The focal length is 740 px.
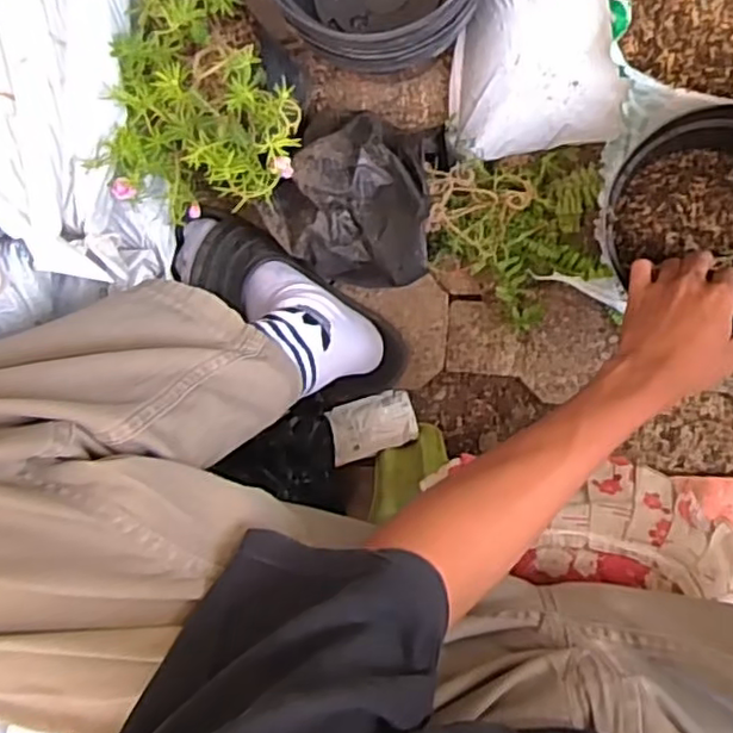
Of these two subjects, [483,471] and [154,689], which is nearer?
[154,689]

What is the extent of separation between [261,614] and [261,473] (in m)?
0.268

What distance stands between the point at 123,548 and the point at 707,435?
1.925 feet

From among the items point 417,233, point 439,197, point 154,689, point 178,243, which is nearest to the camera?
point 154,689

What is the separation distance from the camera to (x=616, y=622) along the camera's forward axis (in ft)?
1.609

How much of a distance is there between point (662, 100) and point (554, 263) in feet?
0.555

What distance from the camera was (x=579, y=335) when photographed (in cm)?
72.0

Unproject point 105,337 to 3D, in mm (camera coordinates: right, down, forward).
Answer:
(-176, -19, 493)

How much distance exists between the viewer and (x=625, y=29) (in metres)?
0.572

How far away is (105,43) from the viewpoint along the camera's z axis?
1.865 feet

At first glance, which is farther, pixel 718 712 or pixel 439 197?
pixel 439 197

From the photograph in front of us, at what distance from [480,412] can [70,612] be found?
0.498 m

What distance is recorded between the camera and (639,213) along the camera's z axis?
2.143ft

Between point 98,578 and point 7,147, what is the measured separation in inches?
11.12

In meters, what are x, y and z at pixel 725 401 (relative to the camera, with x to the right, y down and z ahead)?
(0.347, 0.033, 0.720)

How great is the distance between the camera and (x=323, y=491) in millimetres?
707

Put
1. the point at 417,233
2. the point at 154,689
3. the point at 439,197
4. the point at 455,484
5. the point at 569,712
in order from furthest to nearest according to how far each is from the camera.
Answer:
the point at 439,197
the point at 417,233
the point at 455,484
the point at 569,712
the point at 154,689

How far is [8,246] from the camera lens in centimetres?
52.2

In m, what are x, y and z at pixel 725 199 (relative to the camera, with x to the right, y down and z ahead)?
(0.301, -0.140, 0.619)

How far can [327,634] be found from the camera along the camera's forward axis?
36.3cm

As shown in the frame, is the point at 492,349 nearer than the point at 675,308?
No

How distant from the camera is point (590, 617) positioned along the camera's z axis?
0.496 metres

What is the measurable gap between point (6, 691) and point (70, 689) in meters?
0.029
